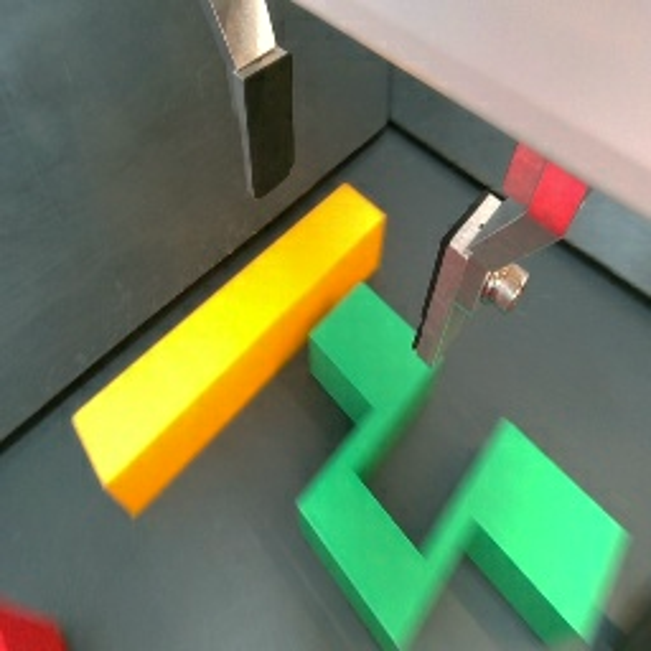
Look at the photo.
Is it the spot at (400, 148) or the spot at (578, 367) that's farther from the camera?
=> The spot at (400, 148), I'd say.
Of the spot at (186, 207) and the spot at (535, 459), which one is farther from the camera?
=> The spot at (186, 207), I'd say.
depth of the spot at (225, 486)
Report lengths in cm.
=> The depth is 22 cm.
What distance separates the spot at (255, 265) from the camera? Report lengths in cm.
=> 24 cm, roughly.
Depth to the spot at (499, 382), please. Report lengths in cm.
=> About 25 cm.
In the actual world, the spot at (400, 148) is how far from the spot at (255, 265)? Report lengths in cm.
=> I get 19 cm.
